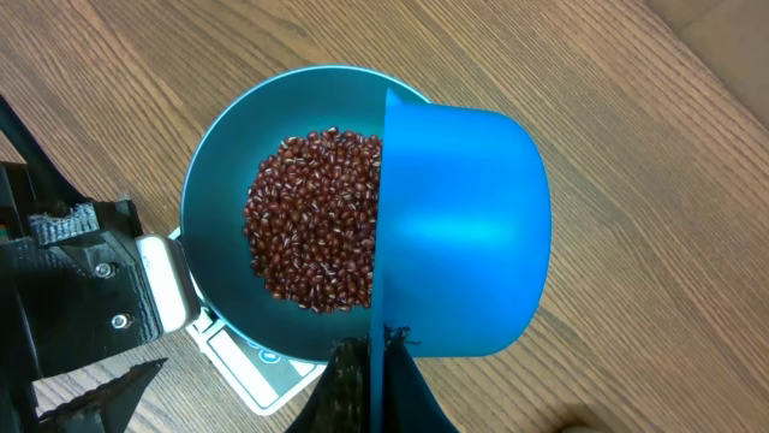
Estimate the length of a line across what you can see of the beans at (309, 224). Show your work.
Real size ~ 12.2 cm
Edge pixels: (303, 308), (316, 131)
Size in pixels = sqrt((316 - 303)**2 + (308 - 131)**2) = 177 px
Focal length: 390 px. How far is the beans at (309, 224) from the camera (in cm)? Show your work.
Distance from the camera = focal length * real size / size in pixels = 390 * 12.2 / 177 = 26.9 cm
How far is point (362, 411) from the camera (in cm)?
6.2
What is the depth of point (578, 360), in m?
0.316
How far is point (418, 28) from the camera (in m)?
0.338
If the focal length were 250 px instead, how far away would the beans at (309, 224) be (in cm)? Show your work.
Distance from the camera = focal length * real size / size in pixels = 250 * 12.2 / 177 = 17.2 cm
